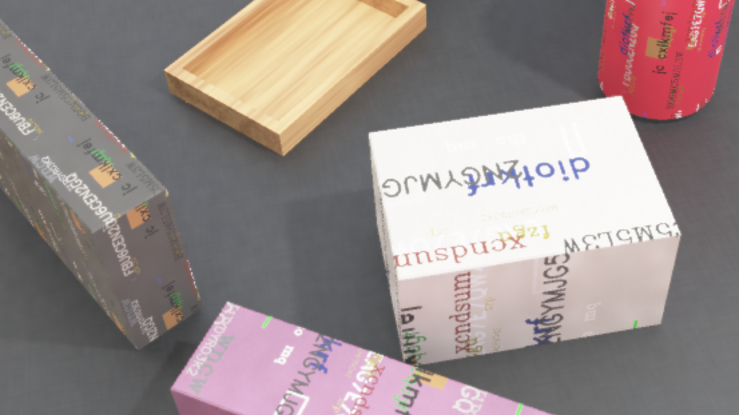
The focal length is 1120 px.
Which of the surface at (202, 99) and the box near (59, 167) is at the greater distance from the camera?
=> the surface at (202, 99)
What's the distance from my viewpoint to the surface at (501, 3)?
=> 68.5 centimetres
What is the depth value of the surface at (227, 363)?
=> 48.4 centimetres
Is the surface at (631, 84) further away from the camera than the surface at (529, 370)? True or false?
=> true
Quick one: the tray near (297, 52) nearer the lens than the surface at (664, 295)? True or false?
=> false
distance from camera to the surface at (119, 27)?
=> 69.2 centimetres
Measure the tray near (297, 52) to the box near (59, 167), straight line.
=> 20.6 centimetres
